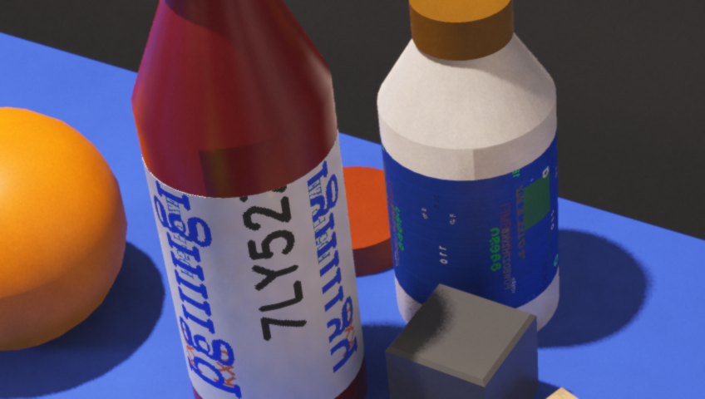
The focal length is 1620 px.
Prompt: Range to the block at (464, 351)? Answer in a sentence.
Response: The camera is 473 millimeters from the block at (464, 351).

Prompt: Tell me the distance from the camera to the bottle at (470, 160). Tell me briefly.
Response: Depth: 472 millimeters.

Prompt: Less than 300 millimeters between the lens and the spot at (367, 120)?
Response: No.

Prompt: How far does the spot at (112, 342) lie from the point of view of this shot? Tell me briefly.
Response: Maybe 539 millimeters.

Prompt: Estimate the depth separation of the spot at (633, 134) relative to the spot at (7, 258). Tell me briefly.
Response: Approximately 241 millimeters.

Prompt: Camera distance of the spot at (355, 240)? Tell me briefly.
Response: 548 millimeters, roughly.

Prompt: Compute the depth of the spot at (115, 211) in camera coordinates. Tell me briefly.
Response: About 521 millimeters.

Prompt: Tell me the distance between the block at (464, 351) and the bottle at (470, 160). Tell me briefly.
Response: About 56 millimeters, straight-line.

